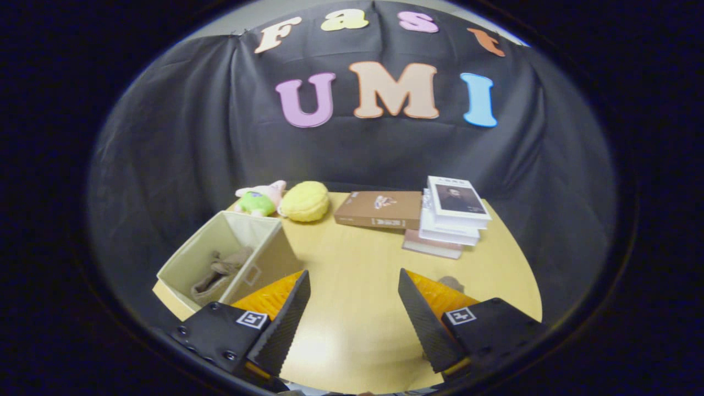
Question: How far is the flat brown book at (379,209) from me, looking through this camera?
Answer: 54.0 cm

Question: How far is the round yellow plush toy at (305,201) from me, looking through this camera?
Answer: 54.4 cm

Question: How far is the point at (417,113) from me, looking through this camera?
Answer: 62.9 cm

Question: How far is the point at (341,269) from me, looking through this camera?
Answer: 42.4 cm

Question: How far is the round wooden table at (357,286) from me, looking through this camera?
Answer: 37.5 cm

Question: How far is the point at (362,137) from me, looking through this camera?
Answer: 73.4 cm

